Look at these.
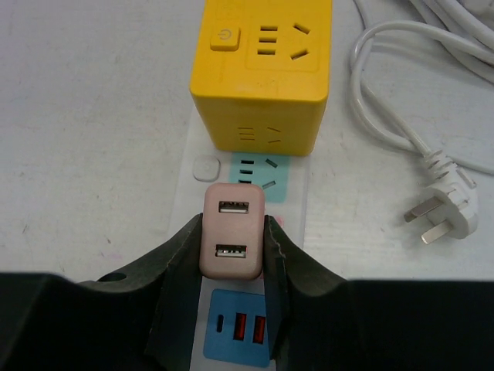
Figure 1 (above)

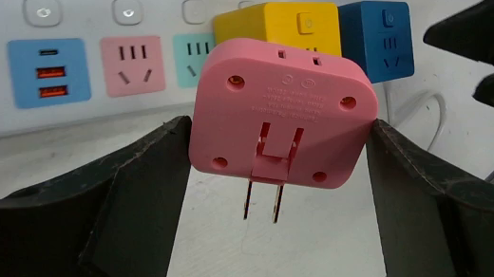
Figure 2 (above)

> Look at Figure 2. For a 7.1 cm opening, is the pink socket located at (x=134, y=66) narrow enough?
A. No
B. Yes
B
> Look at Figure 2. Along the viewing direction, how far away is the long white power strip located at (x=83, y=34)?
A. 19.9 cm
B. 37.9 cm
A
